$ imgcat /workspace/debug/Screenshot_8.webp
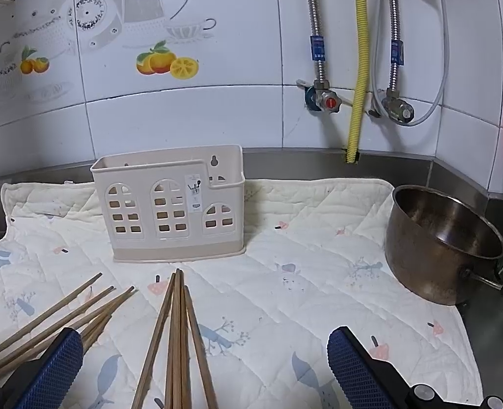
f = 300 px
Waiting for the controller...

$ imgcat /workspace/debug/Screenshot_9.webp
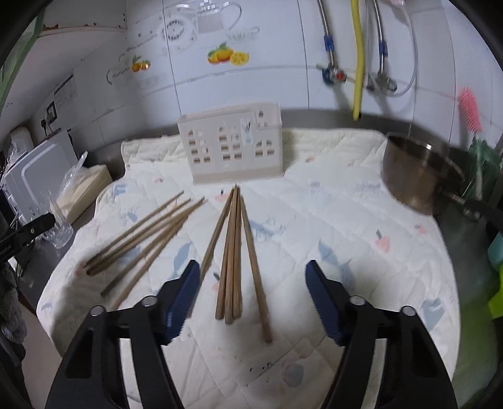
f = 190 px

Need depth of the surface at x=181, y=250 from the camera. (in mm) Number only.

258

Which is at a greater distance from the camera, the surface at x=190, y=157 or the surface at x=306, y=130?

surface at x=306, y=130

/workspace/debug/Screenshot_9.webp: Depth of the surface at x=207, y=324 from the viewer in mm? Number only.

172

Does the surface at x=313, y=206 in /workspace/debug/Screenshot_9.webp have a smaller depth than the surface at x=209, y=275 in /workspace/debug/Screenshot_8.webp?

Yes

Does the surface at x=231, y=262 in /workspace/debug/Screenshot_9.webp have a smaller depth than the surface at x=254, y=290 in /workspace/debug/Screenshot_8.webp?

Yes

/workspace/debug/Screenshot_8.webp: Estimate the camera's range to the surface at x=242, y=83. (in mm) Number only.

466

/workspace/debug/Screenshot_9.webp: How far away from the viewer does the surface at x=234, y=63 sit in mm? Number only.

356

